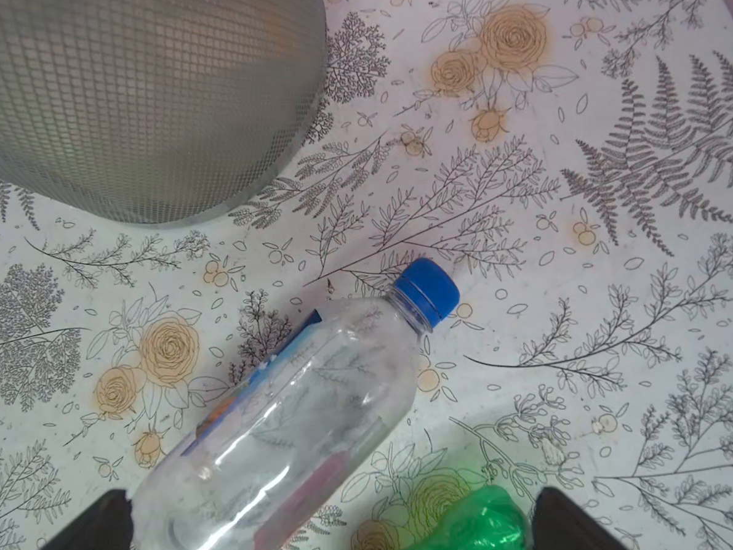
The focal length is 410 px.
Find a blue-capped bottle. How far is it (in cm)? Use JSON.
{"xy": [214, 505], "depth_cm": 17.2}
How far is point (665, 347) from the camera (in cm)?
22.2
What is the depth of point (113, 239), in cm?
27.7
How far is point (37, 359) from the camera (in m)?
0.270
